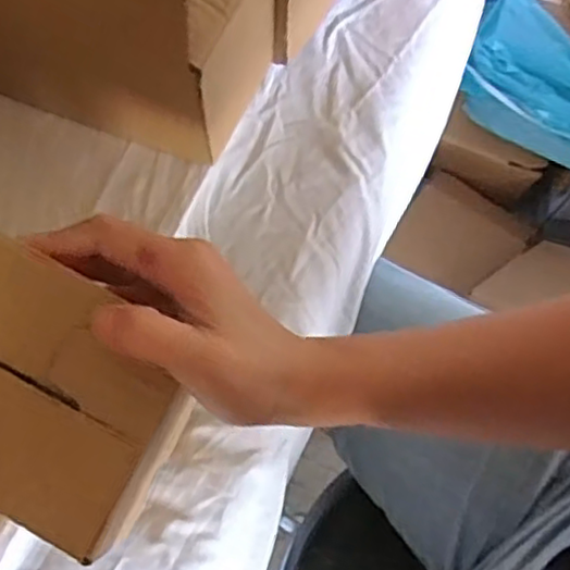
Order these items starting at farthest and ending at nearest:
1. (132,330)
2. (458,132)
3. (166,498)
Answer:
1. (458,132)
2. (166,498)
3. (132,330)

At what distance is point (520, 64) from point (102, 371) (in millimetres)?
753

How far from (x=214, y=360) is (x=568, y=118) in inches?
29.42

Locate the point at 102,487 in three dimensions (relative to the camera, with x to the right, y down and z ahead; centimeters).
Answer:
(-7.2, 8.0, 26.9)

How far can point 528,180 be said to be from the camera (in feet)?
3.557

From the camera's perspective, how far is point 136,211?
0.478m

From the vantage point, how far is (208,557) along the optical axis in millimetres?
419

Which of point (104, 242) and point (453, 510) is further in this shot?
point (453, 510)

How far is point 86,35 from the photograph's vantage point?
386 millimetres

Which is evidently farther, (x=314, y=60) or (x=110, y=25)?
(x=314, y=60)

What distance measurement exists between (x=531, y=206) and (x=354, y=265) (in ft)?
2.597

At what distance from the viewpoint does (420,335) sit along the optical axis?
0.345 metres

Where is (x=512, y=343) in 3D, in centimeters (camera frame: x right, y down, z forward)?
(10.3, 2.7, 34.0)

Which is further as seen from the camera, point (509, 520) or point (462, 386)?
point (509, 520)

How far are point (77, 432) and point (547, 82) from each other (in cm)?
77.1

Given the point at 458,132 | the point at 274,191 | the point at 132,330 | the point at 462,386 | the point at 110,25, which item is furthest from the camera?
the point at 458,132

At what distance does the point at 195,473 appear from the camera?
427 mm

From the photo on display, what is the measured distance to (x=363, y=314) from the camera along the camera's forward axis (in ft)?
1.927

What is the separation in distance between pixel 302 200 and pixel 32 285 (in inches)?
9.74

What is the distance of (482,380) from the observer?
336 millimetres

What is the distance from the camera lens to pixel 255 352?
28.7 cm

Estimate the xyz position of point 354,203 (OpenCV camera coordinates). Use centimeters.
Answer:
(4.6, -5.6, 50.4)

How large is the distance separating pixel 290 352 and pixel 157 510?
0.576 ft
